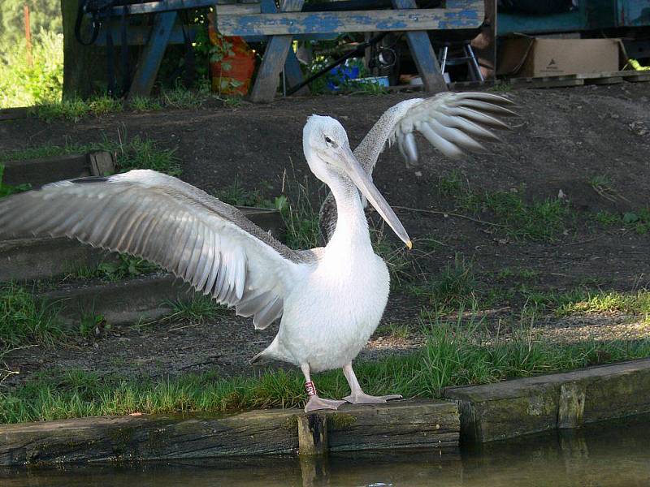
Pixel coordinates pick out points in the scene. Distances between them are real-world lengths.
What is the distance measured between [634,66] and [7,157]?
38.7 ft

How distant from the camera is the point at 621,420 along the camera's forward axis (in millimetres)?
8625

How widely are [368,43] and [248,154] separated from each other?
5.51 m

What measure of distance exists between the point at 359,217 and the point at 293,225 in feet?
15.7

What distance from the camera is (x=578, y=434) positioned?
8344mm

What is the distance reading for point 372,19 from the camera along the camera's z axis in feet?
58.0

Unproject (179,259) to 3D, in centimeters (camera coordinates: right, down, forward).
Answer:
(-72, 8, 918)

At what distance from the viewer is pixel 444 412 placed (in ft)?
26.2

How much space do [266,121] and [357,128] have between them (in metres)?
0.78

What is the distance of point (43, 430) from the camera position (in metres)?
7.84

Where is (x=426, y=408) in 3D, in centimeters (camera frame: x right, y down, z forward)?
(44, 71, 800)

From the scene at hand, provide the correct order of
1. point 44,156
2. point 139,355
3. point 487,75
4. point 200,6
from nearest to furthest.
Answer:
1. point 139,355
2. point 44,156
3. point 200,6
4. point 487,75

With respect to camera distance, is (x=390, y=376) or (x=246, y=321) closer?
(x=390, y=376)

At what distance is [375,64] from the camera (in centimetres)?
2173

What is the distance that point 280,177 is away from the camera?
574 inches

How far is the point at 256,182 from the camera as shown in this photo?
14.4m

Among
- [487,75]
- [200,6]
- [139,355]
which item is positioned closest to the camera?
[139,355]

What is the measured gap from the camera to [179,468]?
7824 mm

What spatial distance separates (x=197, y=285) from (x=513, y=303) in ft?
10.7

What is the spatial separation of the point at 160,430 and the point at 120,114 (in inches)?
348

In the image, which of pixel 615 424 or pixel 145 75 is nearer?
pixel 615 424

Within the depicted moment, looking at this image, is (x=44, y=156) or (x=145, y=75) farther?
(x=145, y=75)

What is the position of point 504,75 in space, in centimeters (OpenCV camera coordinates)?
(205, -192, 2130)
